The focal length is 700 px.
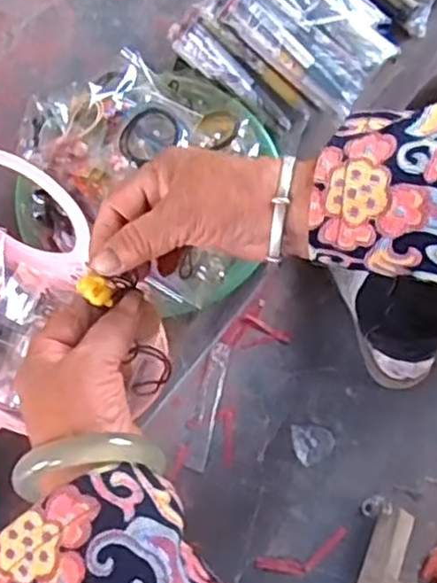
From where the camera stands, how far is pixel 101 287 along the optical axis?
383 millimetres

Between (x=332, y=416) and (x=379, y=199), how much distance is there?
0.516 metres

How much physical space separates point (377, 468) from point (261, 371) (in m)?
0.167

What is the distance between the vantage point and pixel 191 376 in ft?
2.768

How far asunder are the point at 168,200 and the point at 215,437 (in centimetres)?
49.5

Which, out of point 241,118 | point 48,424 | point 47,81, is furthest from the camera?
point 47,81

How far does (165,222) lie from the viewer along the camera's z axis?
366mm

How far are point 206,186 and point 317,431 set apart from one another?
1.703 ft

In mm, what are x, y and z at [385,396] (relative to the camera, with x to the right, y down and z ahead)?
(192, 121, 837)

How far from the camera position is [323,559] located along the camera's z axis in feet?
2.538

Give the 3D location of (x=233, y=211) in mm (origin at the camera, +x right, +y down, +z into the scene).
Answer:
(7, -41, 362)

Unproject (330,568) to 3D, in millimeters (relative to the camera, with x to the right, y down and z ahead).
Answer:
(118, 294, 771)

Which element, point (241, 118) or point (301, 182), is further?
point (241, 118)

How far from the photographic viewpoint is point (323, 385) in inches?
33.21

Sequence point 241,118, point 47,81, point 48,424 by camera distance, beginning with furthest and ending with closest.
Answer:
point 47,81
point 241,118
point 48,424

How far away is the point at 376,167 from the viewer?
1.159ft

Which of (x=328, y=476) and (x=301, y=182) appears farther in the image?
(x=328, y=476)

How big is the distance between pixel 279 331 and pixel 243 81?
0.322 meters

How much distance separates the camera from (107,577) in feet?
0.966

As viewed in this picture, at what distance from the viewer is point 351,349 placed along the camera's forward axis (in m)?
0.854

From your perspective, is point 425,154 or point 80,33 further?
point 80,33

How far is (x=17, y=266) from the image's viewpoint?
573mm

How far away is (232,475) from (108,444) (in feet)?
1.620
